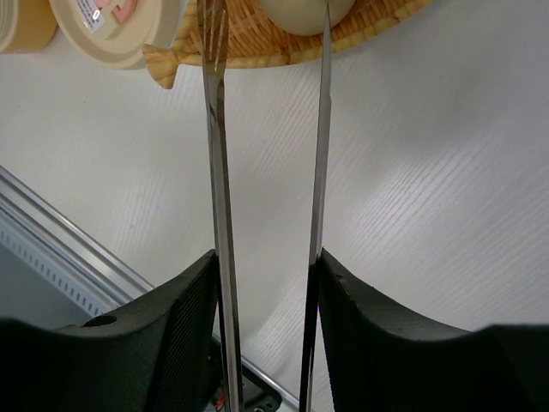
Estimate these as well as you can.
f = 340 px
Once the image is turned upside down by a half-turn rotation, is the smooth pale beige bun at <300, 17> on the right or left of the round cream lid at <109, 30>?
left
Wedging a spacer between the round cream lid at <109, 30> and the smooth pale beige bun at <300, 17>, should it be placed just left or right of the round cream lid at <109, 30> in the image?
right
